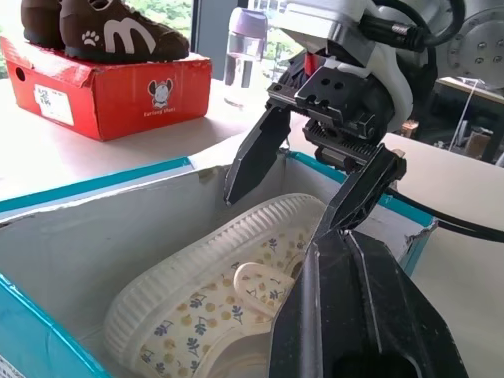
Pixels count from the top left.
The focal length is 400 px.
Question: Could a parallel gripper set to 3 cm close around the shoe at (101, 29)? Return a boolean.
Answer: false

